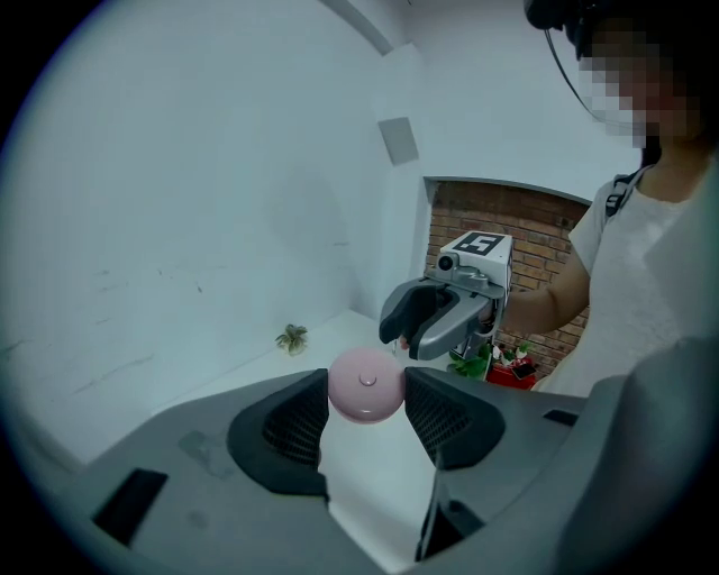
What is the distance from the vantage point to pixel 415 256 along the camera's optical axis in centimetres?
88.8

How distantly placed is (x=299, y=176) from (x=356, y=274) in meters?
0.457

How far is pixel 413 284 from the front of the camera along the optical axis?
0.203m

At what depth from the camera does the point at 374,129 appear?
0.585 meters

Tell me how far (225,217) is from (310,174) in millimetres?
273

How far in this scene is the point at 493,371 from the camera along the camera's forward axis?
683 mm

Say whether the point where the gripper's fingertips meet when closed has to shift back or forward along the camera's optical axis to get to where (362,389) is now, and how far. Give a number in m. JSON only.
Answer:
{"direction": "back", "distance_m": 0.020}

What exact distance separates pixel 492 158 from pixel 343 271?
83.3 cm

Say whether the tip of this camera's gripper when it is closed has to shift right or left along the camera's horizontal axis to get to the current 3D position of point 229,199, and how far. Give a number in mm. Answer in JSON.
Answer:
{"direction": "left", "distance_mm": 301}

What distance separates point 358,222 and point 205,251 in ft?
1.790

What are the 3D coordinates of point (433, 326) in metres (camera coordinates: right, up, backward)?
(0.058, -0.032, -0.129)

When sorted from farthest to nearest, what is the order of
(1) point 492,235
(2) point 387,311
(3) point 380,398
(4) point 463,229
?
(4) point 463,229 → (1) point 492,235 → (2) point 387,311 → (3) point 380,398

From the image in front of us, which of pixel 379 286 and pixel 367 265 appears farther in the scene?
pixel 379 286

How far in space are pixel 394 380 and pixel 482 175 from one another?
0.904 metres

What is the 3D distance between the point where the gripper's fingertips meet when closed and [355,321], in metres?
0.593

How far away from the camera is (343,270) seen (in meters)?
0.683

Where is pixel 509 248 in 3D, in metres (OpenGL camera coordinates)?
(0.166, 0.043, -0.153)

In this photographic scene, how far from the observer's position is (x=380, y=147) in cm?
65.1

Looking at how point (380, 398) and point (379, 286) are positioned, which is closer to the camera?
point (380, 398)

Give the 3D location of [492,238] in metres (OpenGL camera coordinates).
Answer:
(0.165, 0.061, -0.179)

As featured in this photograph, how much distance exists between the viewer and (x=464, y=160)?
597 millimetres

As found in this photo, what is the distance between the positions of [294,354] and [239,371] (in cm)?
17.1

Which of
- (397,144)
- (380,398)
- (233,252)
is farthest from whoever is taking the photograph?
(397,144)

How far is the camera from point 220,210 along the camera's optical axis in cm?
28.8

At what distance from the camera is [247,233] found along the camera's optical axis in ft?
1.162

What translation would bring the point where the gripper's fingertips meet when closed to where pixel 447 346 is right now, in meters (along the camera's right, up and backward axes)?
(0.064, 0.004, -0.019)

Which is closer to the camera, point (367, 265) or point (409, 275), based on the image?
point (367, 265)
